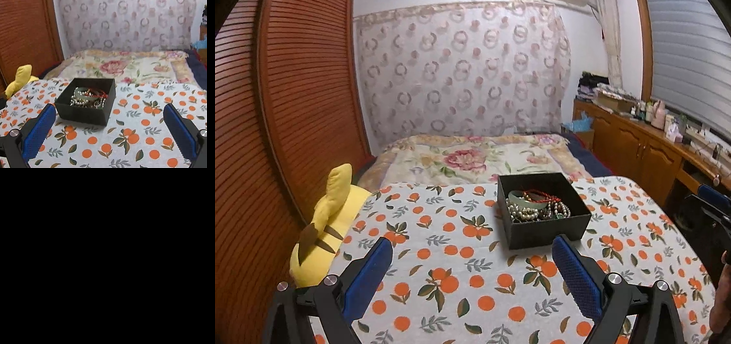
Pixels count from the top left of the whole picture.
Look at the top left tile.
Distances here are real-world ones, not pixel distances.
Input: What is the direct line distance between pixel <38, 16> and pixel <22, 114>?
Output: My estimate is 111.2 centimetres.
Input: If I'm looking through this camera, how far away is pixel <42, 8>?
Output: Somewhere near 110.0 centimetres.
Input: How much larger is the depth of pixel <196, 4> than that of pixel <113, 70>?
Output: Roughly 25.5 centimetres.
